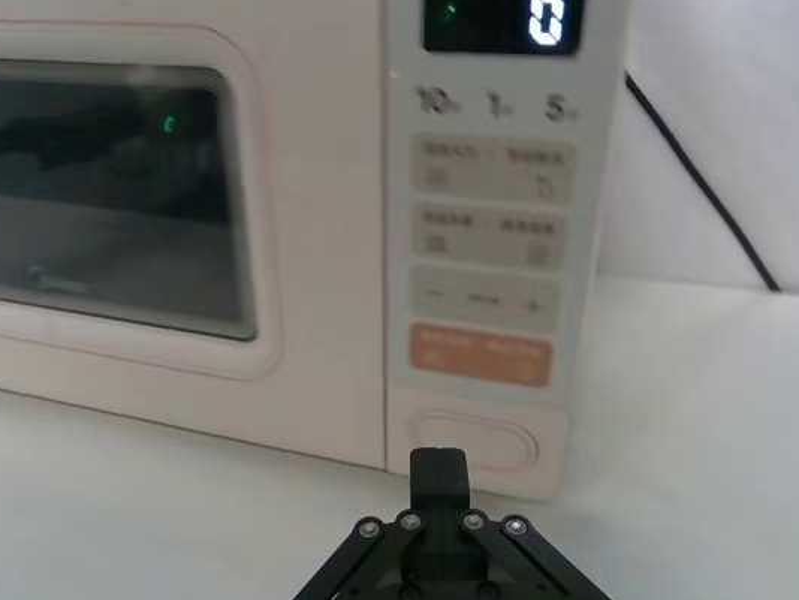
Along the camera's viewing axis, the display is 0.188 metres out.
Lengthwise, the orange key comes in at around 0.058 metres.
